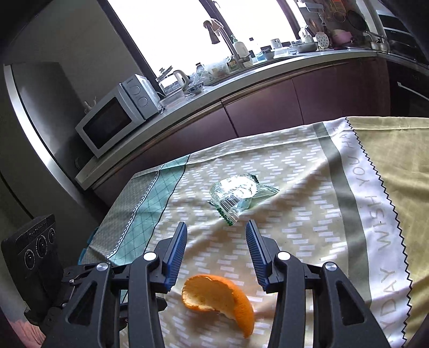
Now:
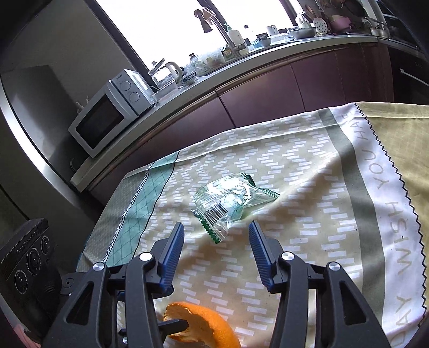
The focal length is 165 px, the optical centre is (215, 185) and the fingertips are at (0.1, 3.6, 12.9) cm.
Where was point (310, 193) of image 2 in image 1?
[304, 189]
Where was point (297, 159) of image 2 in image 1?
[294, 163]
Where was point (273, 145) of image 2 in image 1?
[274, 152]
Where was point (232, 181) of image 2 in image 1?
[241, 179]
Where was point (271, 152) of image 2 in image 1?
[272, 158]
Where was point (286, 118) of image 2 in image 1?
[286, 130]
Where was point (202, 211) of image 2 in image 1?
[218, 201]
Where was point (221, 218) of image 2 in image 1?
[233, 206]
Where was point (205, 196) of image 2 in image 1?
[220, 189]
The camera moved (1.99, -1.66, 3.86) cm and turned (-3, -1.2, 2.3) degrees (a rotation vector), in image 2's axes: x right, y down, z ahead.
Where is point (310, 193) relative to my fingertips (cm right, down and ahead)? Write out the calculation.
Same point in image 1: (304, 189)
Lens distortion: too large to triangulate
Depth by eye ≈ 13.7 cm
Right of the camera ≈ 9.0 cm
Down from the camera ≈ 0.8 cm
From the fingertips = (right, down, depth) − fingertips = (9.0, 0.8, 13.7) − (0.1, 3.6, 12.9) = (8.9, -2.8, 0.8) cm
Between the fingers? no
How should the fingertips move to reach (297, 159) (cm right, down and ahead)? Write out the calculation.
Same point in image 1: (294, 163)
Lens distortion: too large to triangulate
Depth by eye ≈ 17.8 cm
Right of the camera ≈ 9.8 cm
Down from the camera ≈ -3.2 cm
From the fingertips = (right, down, depth) − fingertips = (9.8, -3.2, 17.8) − (0.1, 3.6, 12.9) = (9.7, -6.8, 4.9) cm
Between the fingers? no
